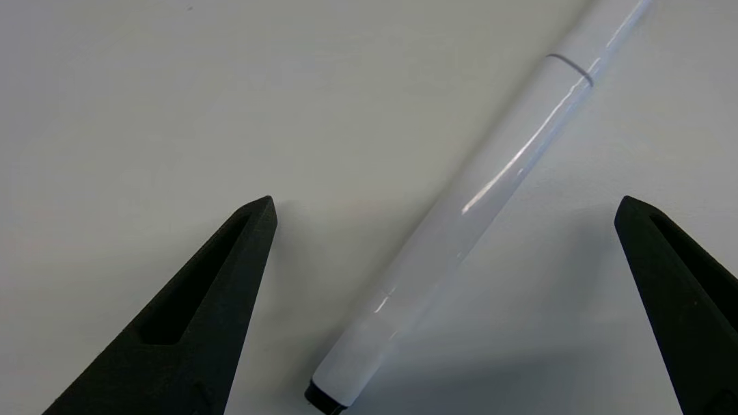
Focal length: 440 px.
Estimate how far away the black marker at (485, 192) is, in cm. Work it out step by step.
True size ~ 1.5 cm
Edge pixels: (459, 173), (503, 206)
Apparent size = sqrt((503 - 459)**2 + (206 - 173)**2) = 55 px
Distance = focal length * true size / apparent size = 440 * 1.5 / 55 = 12.0 cm
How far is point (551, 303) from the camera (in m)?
0.13
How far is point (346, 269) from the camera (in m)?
0.13
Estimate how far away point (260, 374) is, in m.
0.13
